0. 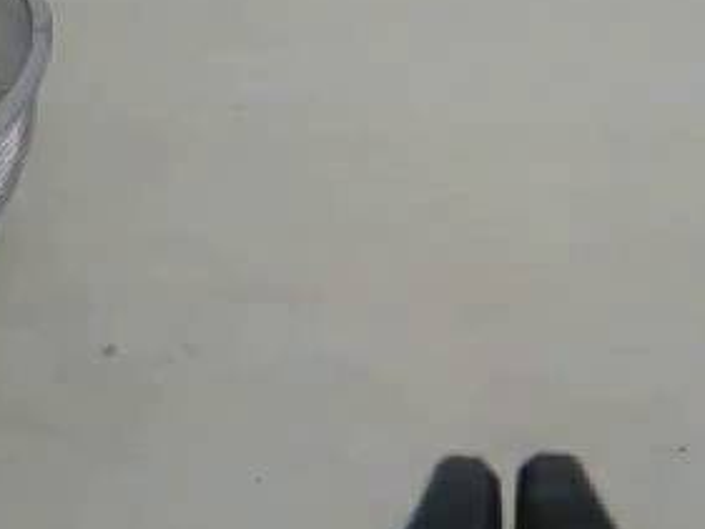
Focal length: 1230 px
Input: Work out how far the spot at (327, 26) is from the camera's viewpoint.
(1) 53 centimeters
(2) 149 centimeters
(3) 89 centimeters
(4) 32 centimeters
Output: 1
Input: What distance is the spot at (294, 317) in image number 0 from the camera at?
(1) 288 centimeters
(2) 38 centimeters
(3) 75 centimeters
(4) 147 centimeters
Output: 2
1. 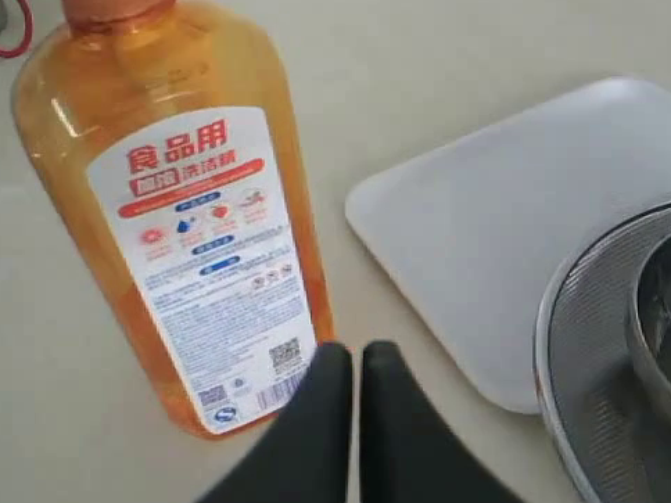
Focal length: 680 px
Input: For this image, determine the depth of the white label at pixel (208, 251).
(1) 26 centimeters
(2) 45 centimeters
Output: 1
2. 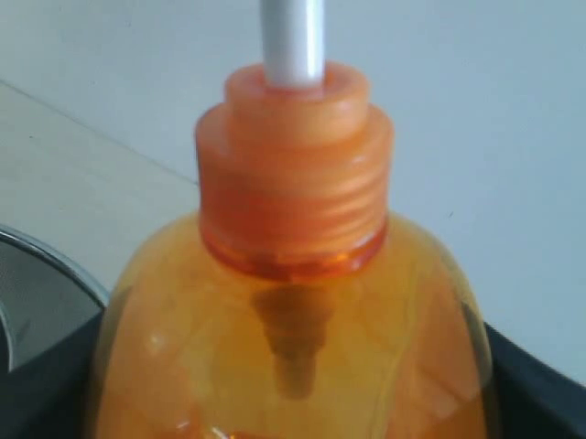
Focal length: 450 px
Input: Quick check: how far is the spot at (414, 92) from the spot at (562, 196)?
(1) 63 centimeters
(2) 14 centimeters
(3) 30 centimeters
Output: 2
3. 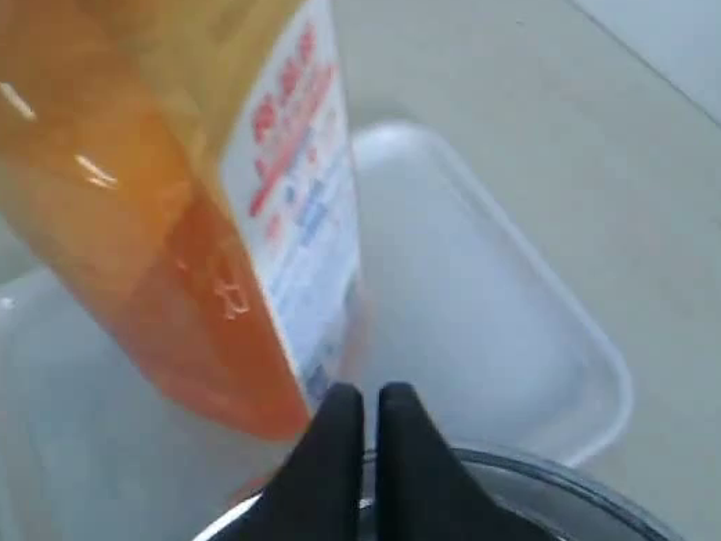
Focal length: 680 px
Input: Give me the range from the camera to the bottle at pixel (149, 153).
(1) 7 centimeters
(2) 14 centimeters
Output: 2
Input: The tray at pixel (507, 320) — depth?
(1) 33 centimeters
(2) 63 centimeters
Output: 1
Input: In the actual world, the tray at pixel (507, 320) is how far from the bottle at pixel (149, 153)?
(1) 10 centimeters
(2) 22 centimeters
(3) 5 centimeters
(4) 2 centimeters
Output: 2
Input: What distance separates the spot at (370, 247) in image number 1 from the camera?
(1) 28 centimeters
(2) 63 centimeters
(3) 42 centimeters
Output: 3
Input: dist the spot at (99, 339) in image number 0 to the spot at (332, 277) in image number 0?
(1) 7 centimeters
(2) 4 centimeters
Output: 1
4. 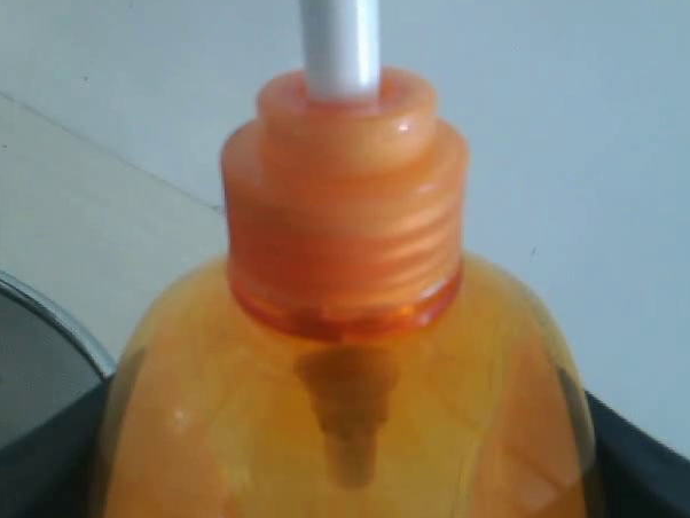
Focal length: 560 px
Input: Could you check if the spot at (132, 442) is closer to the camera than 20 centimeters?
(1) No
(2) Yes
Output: 2
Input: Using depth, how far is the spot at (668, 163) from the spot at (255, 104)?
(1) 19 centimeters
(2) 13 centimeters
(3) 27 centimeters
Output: 3
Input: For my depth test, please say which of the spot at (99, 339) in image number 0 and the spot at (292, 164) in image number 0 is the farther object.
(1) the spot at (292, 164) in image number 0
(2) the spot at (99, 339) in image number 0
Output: 1
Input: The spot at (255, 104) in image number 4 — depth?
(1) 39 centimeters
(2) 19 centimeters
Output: 1
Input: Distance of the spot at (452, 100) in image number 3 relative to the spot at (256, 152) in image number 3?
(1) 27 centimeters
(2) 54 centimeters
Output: 1
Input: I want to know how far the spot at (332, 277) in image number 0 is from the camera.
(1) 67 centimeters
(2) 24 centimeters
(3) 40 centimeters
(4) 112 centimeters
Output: 3
